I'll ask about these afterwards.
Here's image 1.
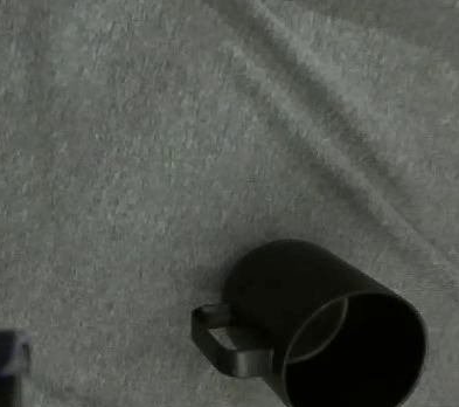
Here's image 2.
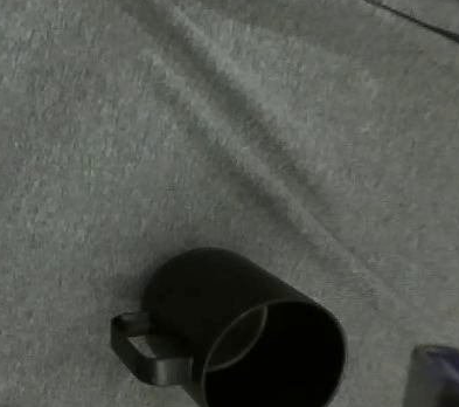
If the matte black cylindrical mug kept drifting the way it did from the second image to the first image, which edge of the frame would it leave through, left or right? Right.
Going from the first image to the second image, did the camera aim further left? No.
